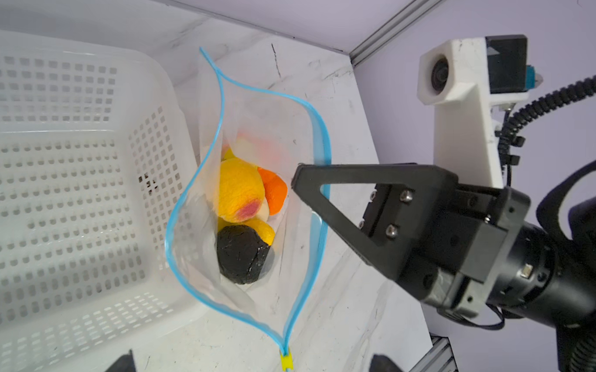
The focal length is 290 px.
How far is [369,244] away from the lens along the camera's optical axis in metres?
0.183

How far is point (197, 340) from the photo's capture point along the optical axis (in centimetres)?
35.7

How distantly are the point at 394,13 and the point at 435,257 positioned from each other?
0.736m

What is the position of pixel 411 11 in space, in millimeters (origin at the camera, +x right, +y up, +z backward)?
(254, 375, -753)

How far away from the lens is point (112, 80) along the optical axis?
11.92 inches

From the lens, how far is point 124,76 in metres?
0.305

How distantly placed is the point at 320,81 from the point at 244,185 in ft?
1.426

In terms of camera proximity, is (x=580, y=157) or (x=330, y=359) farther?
(x=580, y=157)

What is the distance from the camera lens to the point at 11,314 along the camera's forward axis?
241 millimetres

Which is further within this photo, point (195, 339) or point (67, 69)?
point (195, 339)

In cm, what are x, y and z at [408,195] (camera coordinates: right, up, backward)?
(6.3, -0.6, -18.4)

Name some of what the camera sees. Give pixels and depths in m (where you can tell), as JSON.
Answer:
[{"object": "yellow slider", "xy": [286, 361]}, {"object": "zipper", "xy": [324, 142], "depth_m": 0.190}, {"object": "zip-top bag", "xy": [195, 224]}]

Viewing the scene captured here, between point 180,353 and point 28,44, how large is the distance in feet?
1.127

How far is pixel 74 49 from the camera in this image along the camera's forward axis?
263mm

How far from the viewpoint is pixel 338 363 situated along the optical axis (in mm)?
509

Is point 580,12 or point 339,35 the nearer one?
point 580,12

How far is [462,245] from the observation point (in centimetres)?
16.4

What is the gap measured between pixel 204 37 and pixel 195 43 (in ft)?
0.085
